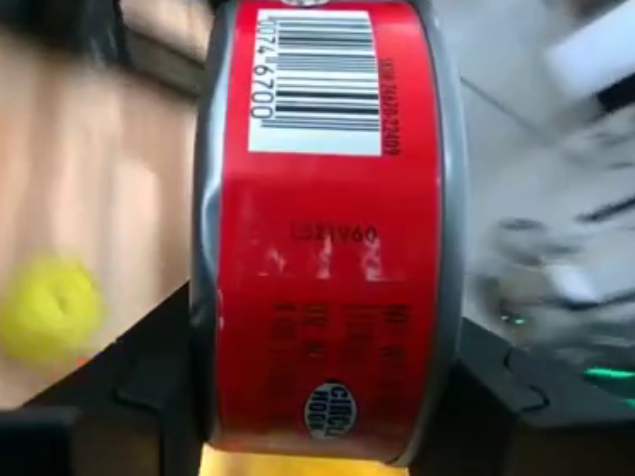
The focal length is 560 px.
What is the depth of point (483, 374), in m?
0.067
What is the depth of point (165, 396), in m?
0.063
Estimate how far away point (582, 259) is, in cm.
341.3
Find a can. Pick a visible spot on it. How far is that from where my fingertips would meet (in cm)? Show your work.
Where the fingertips would meet: pixel (294, 298), depth ≈ 10.9 cm
Can: pixel (326, 218), depth ≈ 6.9 cm
Forward = object depth - fingertip depth = 6.9 - 10.9 = -4.0 cm
Right of the fingertips ≈ 0.0 cm
Down from the fingertips ≈ -1.7 cm
Straight-line distance = sqrt(forward^2 + right^2 + down^2) = sqrt((-4.0)^2 + 0.0^2 + (-1.7)^2) = 4.3 cm
